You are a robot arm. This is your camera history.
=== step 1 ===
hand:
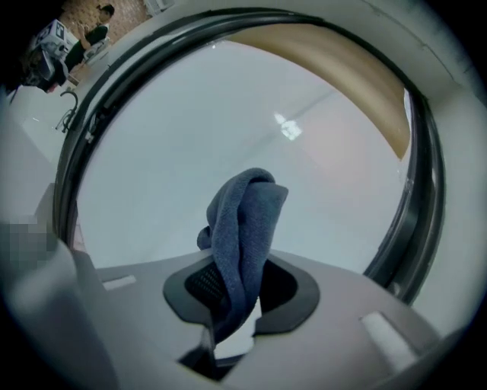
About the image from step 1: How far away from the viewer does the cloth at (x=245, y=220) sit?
About 3.0 inches from the camera.

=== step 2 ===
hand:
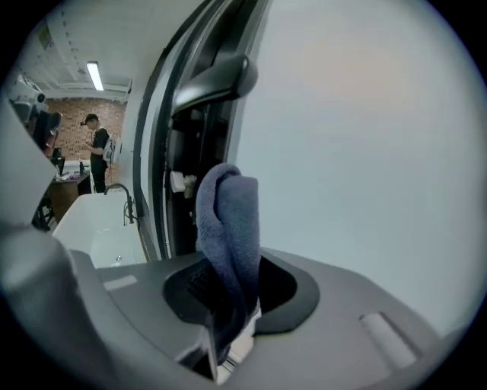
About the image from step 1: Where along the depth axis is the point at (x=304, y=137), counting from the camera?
It's 6.1 inches away.

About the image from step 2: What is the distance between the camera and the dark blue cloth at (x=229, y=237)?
Around 2.9 inches.

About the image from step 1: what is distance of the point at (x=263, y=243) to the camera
2.9 inches or so.

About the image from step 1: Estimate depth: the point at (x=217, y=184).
I'd estimate 6.3 inches.

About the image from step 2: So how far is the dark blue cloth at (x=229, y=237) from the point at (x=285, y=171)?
approx 2.9 inches

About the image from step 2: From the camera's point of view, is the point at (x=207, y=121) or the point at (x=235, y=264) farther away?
The point at (x=207, y=121) is farther.

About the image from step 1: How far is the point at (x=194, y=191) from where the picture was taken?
It's about 6.4 inches away.

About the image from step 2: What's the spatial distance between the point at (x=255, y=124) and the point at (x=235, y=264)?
My estimate is 5.2 inches.

